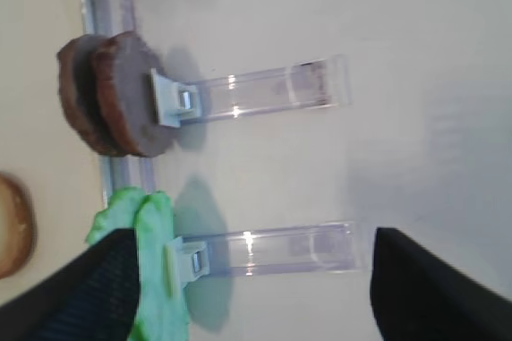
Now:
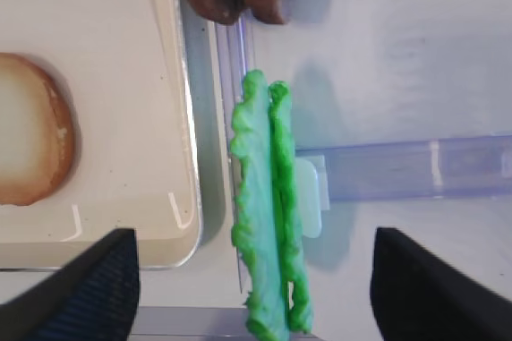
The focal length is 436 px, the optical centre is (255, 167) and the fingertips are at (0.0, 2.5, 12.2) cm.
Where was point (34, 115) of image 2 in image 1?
[3, 215]
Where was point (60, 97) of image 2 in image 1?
[23, 202]
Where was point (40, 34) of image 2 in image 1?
[14, 158]
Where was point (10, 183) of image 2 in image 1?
out of view
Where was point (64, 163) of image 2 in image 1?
[23, 250]
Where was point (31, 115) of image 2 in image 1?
[1, 215]
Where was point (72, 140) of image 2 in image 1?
[31, 233]
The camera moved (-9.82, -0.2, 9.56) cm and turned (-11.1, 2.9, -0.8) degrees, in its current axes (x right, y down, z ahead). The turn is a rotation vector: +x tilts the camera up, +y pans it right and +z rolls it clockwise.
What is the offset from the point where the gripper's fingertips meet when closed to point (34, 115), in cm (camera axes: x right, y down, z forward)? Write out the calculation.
Match in image 1: (3, 215)
Lens distortion: small
Corrected for the turn = (3, 215) rotated by (11.1, -2.9, 0.8) degrees = (-27, 127)
Parallax in x = -27 − 34 = -61 px
Pixels from centre = -27 − 255 = -282 px
Depth = (focal length × move right − pixels from centre × move ahead) ÷ parallax = (436 × (-9.82) − (-282) × 9.56) ÷ (-61) = (-4281.52 − (-2695.92)) ÷ (-61) = -1585.6 ÷ (-61) = 26.0 cm
Right of the camera = (x − centre x) × depth ÷ focal length = (34 − 255) × 26.0 ÷ 436 = -13.2 cm
Down from the camera = (y − centre y) × depth ÷ focal length = (115 − 167) × 26.0 ÷ 436 = -3.1 cm
Offset = (right, down, depth) − fingertips = (-13.2, -3.1, 26.0) − (0.0, 2.5, 12.2) = (-13.2, -5.6, 13.8) cm
If I closed now, would that point be between the fingertips? no
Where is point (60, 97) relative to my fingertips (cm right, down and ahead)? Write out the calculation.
Match in image 1: (23, 202)
Lens distortion: small
Corrected for the turn = (23, 202) rotated by (11.1, -2.9, 0.8) degrees = (-7, 113)
Parallax in x = -7 − 60 = -67 px
Pixels from centre = -7 − 255 = -262 px
Depth = (focal length × move right − pixels from centre × move ahead) ÷ parallax = (436 × (-9.82) − (-262) × 9.56) ÷ (-67) = (-4281.52 − (-2504.72)) ÷ (-67) = -1776.8 ÷ (-67) = 26.5 cm
Right of the camera = (x − centre x) × depth ÷ focal length = (60 − 255) × 26.5 ÷ 436 = -11.9 cm
Down from the camera = (y − centre y) × depth ÷ focal length = (97 − 167) × 26.5 ÷ 436 = -4.3 cm
Offset = (right, down, depth) − fingertips = (-11.9, -4.3, 26.5) − (0.0, 2.5, 12.2) = (-11.9, -6.8, 14.3) cm
If I closed now, would that point be between the fingertips? no
